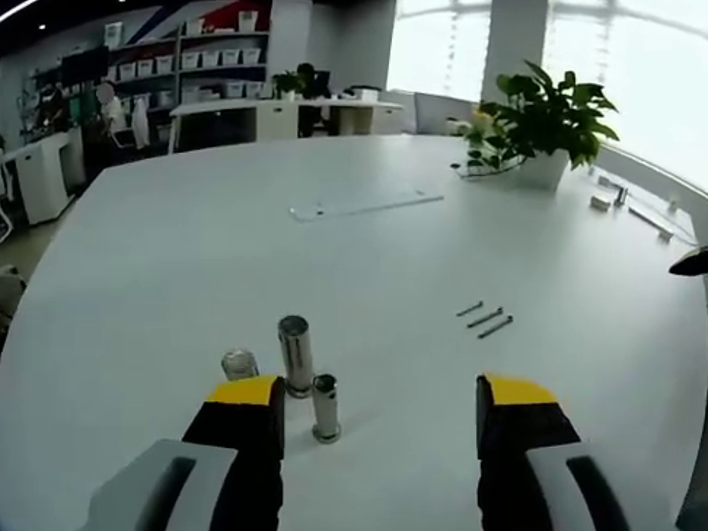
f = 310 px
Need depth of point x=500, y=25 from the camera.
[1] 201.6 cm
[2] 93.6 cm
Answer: [1]
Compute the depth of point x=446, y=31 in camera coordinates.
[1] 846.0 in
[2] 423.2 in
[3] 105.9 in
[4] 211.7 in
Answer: [3]
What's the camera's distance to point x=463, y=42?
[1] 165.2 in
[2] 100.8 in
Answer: [2]
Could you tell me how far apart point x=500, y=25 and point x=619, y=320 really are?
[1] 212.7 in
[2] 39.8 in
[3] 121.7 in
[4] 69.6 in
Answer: [3]
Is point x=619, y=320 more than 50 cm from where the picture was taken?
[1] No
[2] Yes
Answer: [1]
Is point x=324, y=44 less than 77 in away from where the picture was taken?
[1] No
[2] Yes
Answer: [1]
